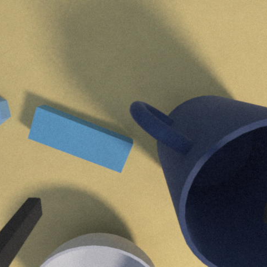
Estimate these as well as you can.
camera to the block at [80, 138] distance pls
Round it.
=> Depth: 18 cm.
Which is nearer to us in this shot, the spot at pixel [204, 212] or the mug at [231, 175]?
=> The spot at pixel [204, 212] is in front.
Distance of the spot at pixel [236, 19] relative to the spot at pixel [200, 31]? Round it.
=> 3 cm
